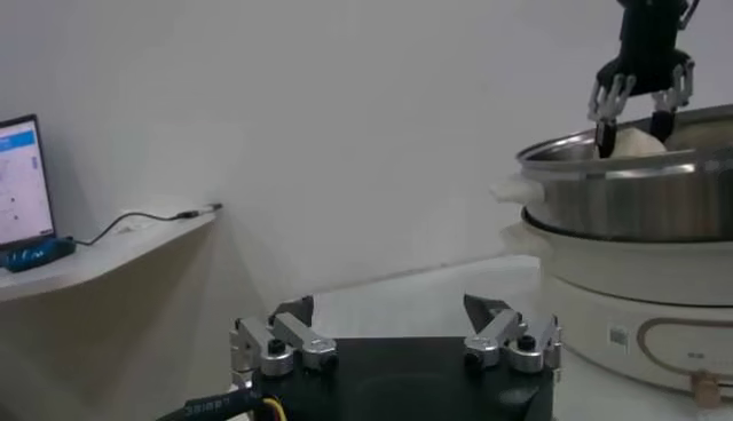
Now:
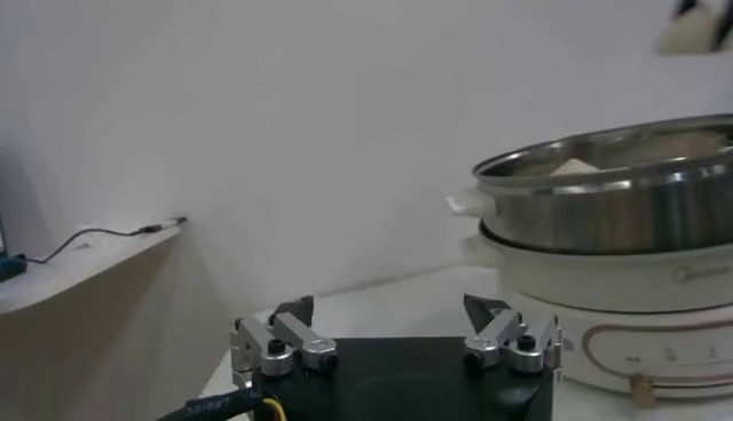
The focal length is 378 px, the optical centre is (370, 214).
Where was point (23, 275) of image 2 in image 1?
[71, 255]
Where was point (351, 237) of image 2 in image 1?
[383, 226]
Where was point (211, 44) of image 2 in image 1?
[248, 31]
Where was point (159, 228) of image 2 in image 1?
[196, 214]
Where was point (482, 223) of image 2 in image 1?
[525, 211]
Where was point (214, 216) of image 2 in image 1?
[249, 203]
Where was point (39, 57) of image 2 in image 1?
[86, 47]
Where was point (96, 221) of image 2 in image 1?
[135, 205]
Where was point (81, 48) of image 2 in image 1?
[125, 38]
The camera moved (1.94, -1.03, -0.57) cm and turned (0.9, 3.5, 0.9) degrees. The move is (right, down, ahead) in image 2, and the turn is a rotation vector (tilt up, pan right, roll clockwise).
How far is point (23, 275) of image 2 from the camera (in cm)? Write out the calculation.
In image 1: (71, 255)
Lens distortion: small
With the camera's turn undone = (71, 255) rotated by (-0.9, -3.5, -0.9) degrees = (32, 268)
Shift in x = 32 - 23 = 9 px, too small to triangulate
Estimated depth ≈ 55.0 cm
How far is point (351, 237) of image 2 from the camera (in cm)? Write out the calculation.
In image 1: (383, 226)
Lens distortion: small
With the camera's turn undone = (383, 226) rotated by (-0.9, -3.5, -0.9) degrees = (360, 232)
Shift in x = 360 - 351 = 9 px, too small to triangulate
Estimated depth ≈ 74.4 cm
